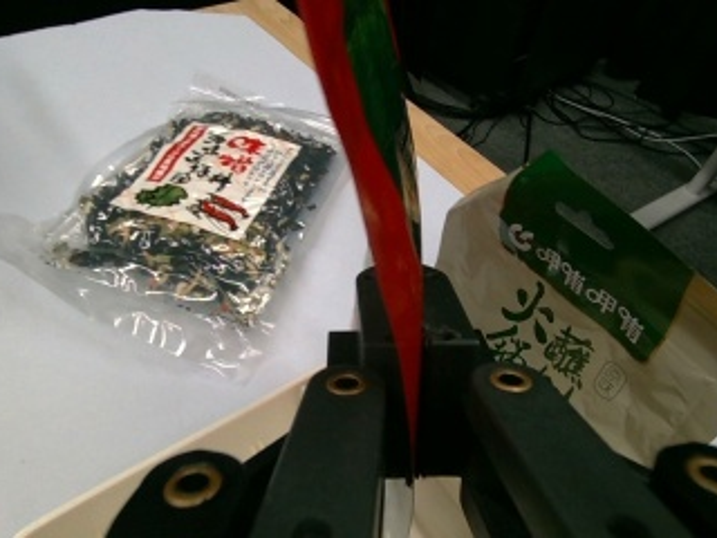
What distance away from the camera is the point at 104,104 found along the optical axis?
459 millimetres

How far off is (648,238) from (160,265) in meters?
0.28

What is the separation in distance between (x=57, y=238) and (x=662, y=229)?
1.53m

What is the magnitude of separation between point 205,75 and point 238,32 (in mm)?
103

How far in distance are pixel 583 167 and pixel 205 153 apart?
1.49m

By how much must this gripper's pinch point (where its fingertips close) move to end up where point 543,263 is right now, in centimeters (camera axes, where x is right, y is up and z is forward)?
(6.3, 0.9, 7.4)

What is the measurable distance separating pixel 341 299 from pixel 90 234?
178 mm

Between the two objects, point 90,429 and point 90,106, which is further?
point 90,106

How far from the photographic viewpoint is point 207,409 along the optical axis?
0.915 feet

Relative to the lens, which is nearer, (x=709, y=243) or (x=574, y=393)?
(x=574, y=393)

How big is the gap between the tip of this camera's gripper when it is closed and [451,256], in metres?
0.12

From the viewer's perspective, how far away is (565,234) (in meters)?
0.17

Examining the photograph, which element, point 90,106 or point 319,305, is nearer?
point 319,305

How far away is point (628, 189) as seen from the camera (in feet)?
5.01

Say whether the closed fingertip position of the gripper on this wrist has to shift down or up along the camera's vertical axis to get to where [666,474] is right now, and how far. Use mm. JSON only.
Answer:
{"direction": "down", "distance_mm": 16}

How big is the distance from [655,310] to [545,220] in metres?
0.05

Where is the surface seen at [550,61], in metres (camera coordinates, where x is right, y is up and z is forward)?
(0.640, 0.693, 1.625)

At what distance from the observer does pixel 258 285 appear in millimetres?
314

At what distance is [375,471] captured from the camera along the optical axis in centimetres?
5.4

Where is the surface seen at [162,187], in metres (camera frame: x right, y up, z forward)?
(-0.144, 0.060, 0.356)

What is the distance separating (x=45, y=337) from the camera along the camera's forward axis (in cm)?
29.9

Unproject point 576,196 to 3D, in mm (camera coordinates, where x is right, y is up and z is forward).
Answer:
(71, 24, 160)

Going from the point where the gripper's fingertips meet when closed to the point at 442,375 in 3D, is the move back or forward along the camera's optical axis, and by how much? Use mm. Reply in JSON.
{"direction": "back", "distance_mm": 35}

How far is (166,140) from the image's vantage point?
0.40 m

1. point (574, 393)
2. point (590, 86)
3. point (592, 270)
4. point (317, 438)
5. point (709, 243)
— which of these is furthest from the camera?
point (590, 86)

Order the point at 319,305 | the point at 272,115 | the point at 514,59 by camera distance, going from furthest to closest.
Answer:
1. the point at 514,59
2. the point at 272,115
3. the point at 319,305

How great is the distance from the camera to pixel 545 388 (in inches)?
2.73
